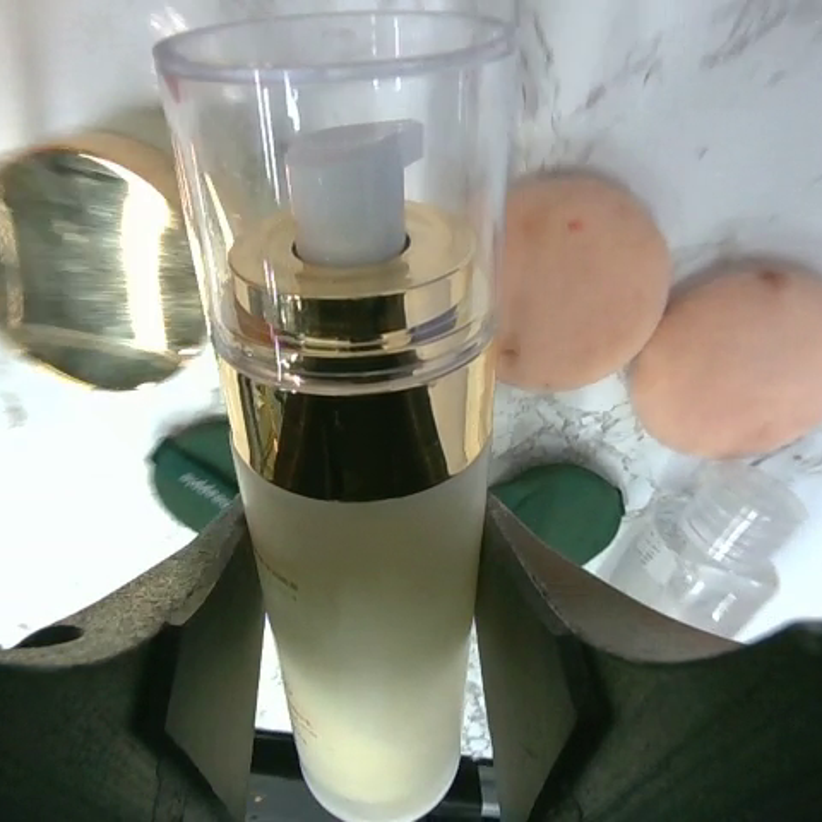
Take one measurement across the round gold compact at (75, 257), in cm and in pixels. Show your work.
True span: about 5.4 cm
Edge pixels: (52, 141), (103, 390)
Span in pixels = sqrt((103 - 52)^2 + (390 - 141)^2) = 254 px
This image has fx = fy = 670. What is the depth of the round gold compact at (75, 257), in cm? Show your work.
Distance from the camera = focal length * true span / span in pixels = 670 * 5.4 / 254 = 14.2 cm
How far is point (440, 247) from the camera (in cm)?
8.5
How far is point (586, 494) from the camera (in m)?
0.213
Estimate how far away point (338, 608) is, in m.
0.113
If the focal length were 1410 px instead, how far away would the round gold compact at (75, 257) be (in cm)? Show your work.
Distance from the camera = focal length * true span / span in pixels = 1410 * 5.4 / 254 = 30.0 cm
